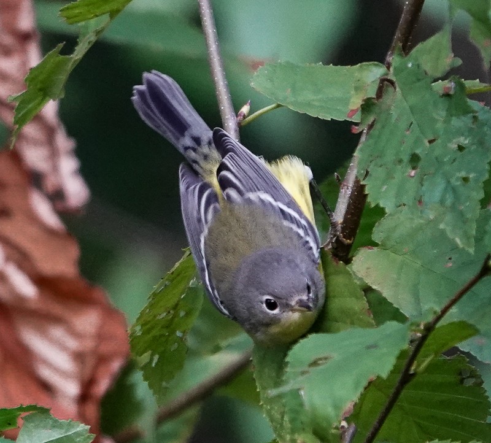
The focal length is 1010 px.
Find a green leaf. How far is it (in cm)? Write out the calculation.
Pixel: (166, 325)
Opposite edges: (150, 388), (188, 253)
Span in pixels = sqrt((188 - 150)^2 + (388 - 253)^2) = 140 px
True span: about 4.1 cm
Depth = focal length * true span / span in pixels = 1010 * 4.1 / 140 = 29.6 cm
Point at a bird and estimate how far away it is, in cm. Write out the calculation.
Pixel: (242, 219)
Opposite edges: (155, 70), (304, 334)
Span in pixels = sqrt((304 - 155)^2 + (334 - 70)^2) = 303 px
True span: about 10.9 cm
Depth = focal length * true span / span in pixels = 1010 * 10.9 / 303 = 36.3 cm
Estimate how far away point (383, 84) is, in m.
0.241
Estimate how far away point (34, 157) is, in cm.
45.3
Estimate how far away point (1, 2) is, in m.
0.445
